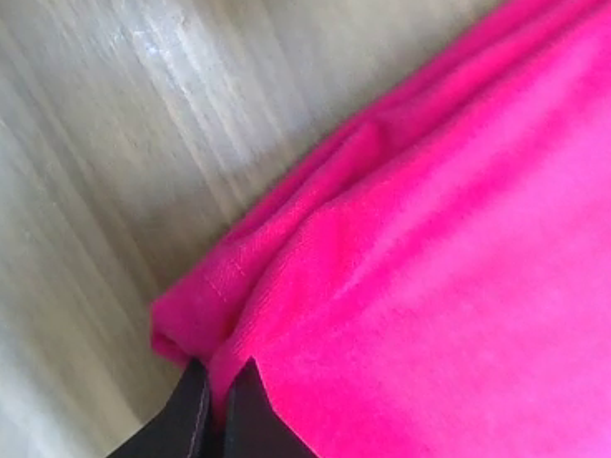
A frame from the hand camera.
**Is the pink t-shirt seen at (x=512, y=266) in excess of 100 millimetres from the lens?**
yes

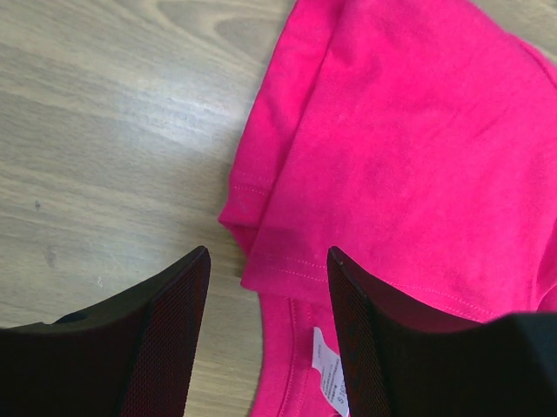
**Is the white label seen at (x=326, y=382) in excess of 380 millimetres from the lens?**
no

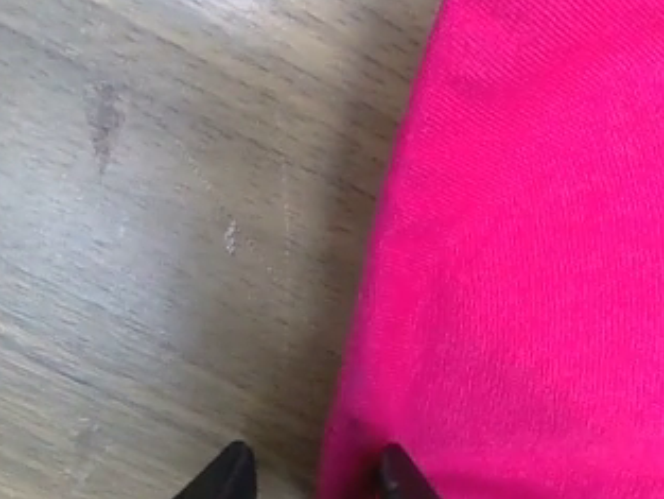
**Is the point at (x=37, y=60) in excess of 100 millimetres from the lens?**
yes

